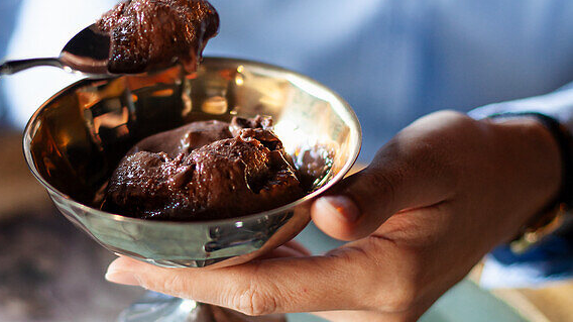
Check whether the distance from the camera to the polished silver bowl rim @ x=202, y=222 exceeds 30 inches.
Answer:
No.
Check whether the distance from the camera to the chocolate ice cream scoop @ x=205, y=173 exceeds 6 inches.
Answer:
Yes.
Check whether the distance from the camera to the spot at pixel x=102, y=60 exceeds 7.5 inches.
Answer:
Yes.
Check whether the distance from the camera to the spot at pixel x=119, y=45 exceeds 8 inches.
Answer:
Yes.
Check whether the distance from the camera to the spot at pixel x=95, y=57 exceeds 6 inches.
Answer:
Yes.
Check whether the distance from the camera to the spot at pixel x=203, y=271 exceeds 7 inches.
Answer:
Yes.
